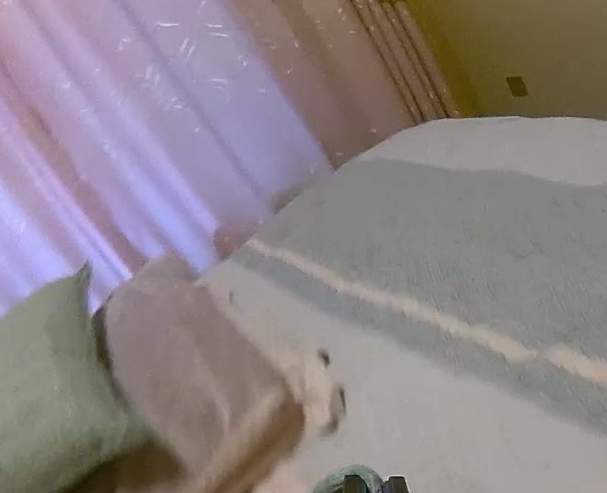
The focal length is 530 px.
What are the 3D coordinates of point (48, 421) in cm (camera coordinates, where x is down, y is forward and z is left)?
(18.4, 53.3, 29.5)

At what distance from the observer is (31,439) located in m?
0.520

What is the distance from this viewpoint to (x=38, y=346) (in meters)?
0.610

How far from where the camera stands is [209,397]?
0.623 meters

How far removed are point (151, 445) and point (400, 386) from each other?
12.32 inches

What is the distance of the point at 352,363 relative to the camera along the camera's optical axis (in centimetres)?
70.8

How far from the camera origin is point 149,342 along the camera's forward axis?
0.674m

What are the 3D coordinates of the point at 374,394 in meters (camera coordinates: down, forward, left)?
(0.182, 0.635, -0.088)

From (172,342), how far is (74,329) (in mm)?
134

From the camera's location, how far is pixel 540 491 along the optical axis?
409 millimetres

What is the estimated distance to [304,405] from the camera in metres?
0.651

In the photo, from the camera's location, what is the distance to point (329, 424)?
2.075 ft

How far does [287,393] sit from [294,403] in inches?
0.65

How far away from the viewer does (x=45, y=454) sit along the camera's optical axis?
20.07 inches

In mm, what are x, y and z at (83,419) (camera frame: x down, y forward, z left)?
(182, 535, 250)
